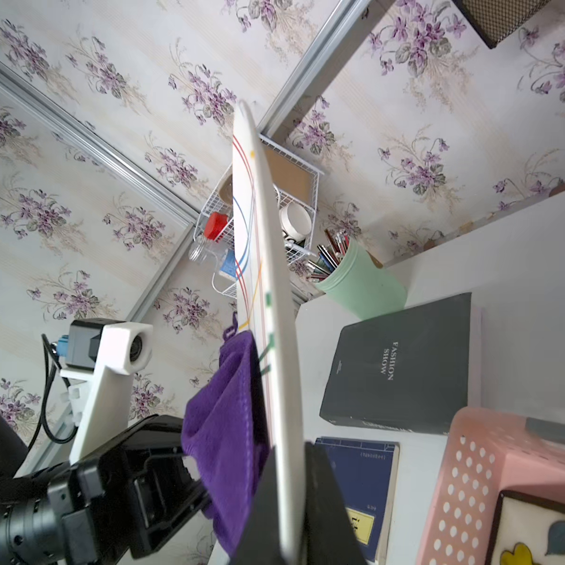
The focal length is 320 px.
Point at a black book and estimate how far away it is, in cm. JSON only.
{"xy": [406, 361], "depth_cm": 47.4}
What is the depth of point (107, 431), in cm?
21.7
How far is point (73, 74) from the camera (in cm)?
68.1
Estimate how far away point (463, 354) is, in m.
0.405
